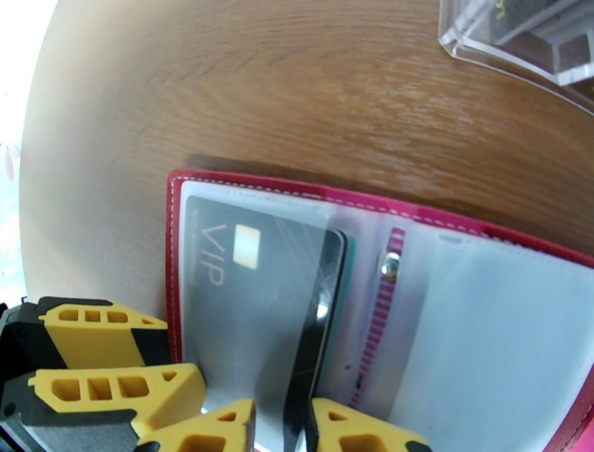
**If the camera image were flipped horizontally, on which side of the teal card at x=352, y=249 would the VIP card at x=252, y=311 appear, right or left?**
Right.

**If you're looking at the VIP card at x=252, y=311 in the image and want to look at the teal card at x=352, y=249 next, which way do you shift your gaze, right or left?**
Right.

